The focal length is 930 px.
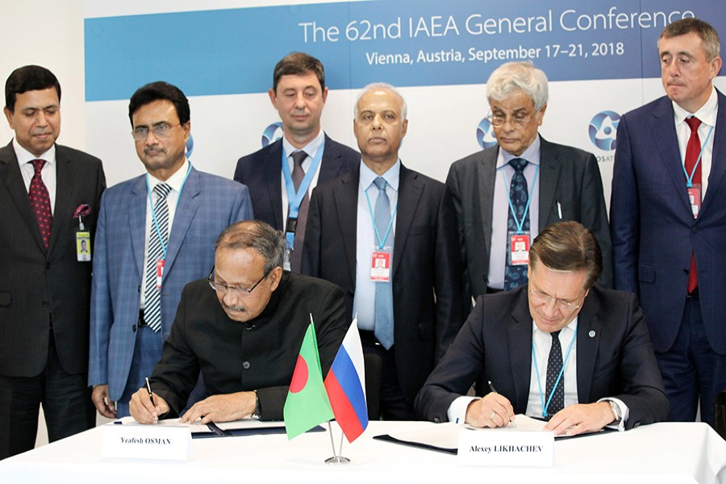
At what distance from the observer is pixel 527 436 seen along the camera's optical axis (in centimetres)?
240

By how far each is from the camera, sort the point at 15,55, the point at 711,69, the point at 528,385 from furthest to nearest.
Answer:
1. the point at 15,55
2. the point at 711,69
3. the point at 528,385

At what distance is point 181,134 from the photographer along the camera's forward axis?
4418mm

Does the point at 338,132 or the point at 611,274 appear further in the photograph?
the point at 338,132

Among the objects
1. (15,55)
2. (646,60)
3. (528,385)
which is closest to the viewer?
(528,385)

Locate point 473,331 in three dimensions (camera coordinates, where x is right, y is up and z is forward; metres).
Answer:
(0.40, -0.32, 3.38)

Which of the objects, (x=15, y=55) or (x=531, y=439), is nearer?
(x=531, y=439)

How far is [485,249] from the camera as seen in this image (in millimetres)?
4207

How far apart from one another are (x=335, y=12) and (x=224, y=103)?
819 millimetres

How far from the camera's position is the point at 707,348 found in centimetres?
404

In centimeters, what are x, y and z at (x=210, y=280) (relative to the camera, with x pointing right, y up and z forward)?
(-57, -14, 345)

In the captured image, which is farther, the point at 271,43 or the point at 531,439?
the point at 271,43

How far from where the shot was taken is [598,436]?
2.79m

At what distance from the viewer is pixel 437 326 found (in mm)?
4188

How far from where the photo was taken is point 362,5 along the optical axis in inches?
205

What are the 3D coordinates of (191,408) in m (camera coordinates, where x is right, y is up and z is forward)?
(-0.57, -0.56, 3.10)

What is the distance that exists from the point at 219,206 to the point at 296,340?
1.03 meters

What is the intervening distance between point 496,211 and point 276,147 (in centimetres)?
128

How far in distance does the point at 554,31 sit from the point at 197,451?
3.26 meters

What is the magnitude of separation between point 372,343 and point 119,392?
1.15m

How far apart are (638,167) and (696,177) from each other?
0.25 m

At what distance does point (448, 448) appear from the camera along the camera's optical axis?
2.64 meters

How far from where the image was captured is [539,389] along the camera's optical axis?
10.5 ft
